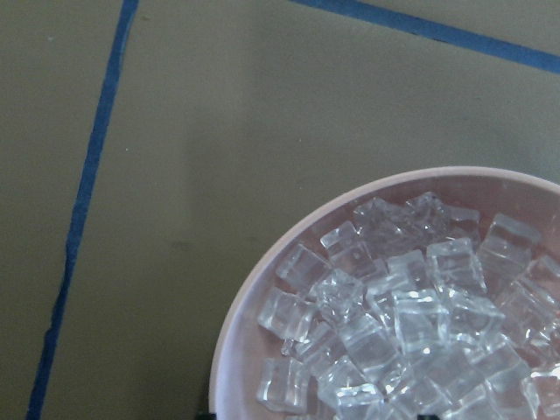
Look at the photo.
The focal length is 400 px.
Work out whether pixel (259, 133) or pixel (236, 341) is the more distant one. pixel (259, 133)
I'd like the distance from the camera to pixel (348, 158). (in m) 0.256 m
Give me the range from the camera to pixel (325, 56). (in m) 0.251 m
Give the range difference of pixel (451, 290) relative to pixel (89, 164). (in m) -0.060 m
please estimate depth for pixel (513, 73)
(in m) 0.247 m
